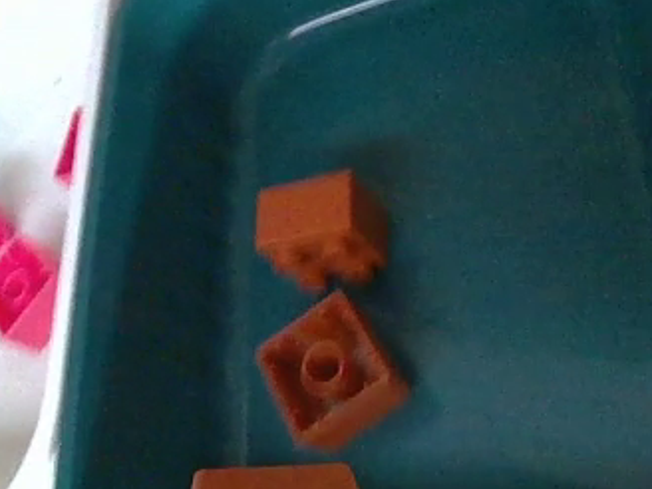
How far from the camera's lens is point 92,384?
0.21 metres

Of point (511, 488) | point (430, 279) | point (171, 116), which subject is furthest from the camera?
point (171, 116)

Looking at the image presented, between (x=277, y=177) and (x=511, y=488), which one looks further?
(x=277, y=177)

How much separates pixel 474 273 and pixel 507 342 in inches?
0.97

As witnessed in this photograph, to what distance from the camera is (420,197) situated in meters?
0.26

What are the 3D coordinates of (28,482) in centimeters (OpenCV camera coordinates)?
(-7.8, 6.3, 20.0)

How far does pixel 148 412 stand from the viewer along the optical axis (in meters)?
0.22

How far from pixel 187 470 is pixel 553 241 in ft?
0.42

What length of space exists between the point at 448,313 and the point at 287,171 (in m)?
0.08

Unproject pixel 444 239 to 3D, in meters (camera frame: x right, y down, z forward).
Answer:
(0.037, -0.001, 0.246)

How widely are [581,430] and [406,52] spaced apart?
14.4cm

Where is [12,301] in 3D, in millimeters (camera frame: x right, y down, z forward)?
(-118, 21, 287)

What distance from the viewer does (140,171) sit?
0.805 ft

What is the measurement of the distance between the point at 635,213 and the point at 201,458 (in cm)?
14.6

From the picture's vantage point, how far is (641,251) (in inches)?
8.51

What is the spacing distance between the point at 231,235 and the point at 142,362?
0.07m

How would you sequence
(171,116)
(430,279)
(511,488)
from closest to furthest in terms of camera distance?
(511,488), (430,279), (171,116)

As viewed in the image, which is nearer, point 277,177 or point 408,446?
point 408,446

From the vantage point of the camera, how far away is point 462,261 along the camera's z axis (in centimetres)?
24.0

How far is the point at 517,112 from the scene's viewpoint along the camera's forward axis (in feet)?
0.83

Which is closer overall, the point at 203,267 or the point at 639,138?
the point at 639,138

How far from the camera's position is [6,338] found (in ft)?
0.92

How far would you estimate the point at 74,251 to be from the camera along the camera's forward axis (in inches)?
8.77
